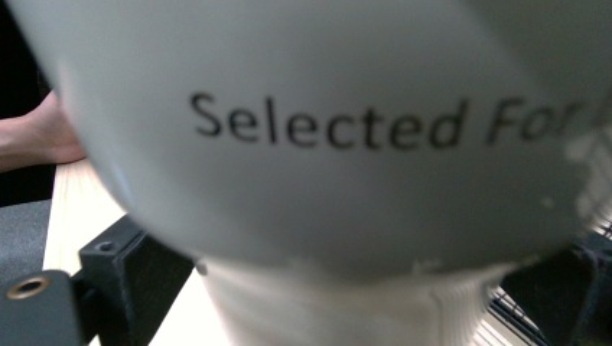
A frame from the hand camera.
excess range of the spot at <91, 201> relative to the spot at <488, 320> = 107 mm
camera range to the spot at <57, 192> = 297 mm
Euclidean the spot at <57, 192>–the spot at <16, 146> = 67 mm
